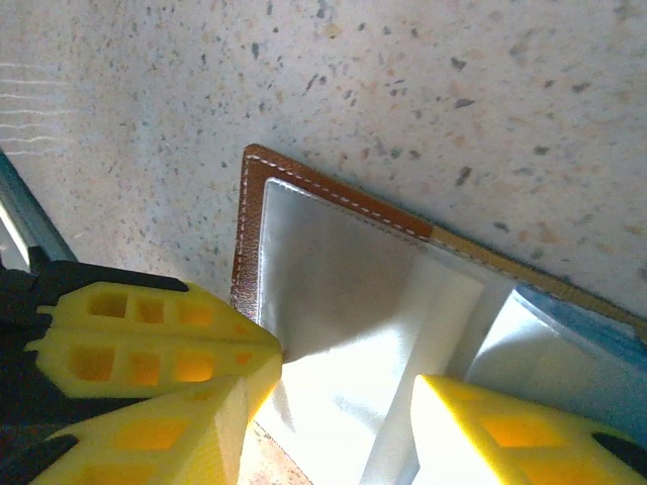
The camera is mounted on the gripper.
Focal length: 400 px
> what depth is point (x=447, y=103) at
roughly 0.080 meters
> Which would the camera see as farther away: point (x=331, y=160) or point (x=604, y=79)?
point (x=331, y=160)
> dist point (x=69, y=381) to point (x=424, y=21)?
roughly 0.108 meters
